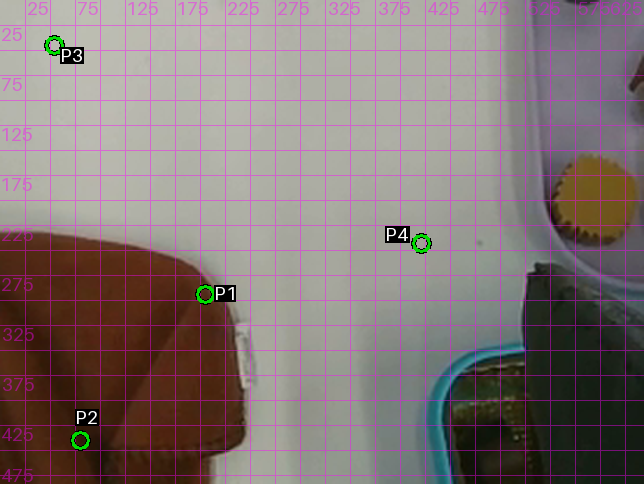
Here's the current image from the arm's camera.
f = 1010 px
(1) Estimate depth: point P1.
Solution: 352 mm
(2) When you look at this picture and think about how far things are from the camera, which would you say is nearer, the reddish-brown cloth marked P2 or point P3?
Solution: the reddish-brown cloth marked P2
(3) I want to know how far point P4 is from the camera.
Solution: 368 mm
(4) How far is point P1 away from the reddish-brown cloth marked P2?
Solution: 64 mm
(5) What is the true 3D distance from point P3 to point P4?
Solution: 165 mm
